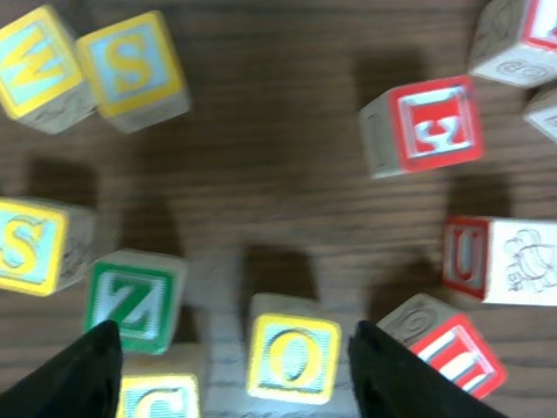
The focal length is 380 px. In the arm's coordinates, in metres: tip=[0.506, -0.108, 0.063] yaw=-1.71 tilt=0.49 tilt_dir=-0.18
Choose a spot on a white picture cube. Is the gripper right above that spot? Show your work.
White picture cube: at (510, 256)
Spot straight below the gripper: (227, 292)
Offset right in the picture ≈ 0.100 m
Offset up in the picture ≈ 0.019 m
Picture right, in the arm's axes = (cos(yaw), sin(yaw)) = (cos(-1.71), sin(-1.71)) = (-0.139, -0.990)
Picture up, in the arm's axes = (-sin(yaw), cos(yaw)) = (0.990, -0.139)
Move = offset right · picture right + offset up · picture up = 0.100 · (-0.139, -0.990) + 0.019 · (0.990, -0.139) = (0.005, -0.102) m
Goal = tip + move = (0.506, -0.108) + (0.005, -0.102) = (0.511, -0.210) m
Length of the move = √(0.005² + (-0.102)²) = 0.102 m
Lined up (within 0.02 m)? 0.102 ≥ 0.02, so no
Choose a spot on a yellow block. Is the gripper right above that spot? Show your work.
Yellow block: at (295, 346)
Spot straight below the gripper: (227, 292)
Offset right in the picture ≈ 0.024 m
Offset up in the picture ≈ -0.013 m
Picture right, in the arm's axes = (cos(yaw), sin(yaw)) = (cos(-1.71), sin(-1.71)) = (-0.139, -0.990)
Picture up, in the arm's axes = (-sin(yaw), cos(yaw)) = (0.990, -0.139)
Move = offset right · picture right + offset up · picture up = 0.024 · (-0.139, -0.990) + (-0.013) · (0.990, -0.139) = (-0.016, -0.022) m
Goal = tip + move = (0.506, -0.108) + (-0.016, -0.022) = (0.490, -0.130) m
Length of the move = √((-0.016)² + (-0.022)²) = 0.027 m
Lined up (within 0.02 m)? 0.027 ≥ 0.02, so no
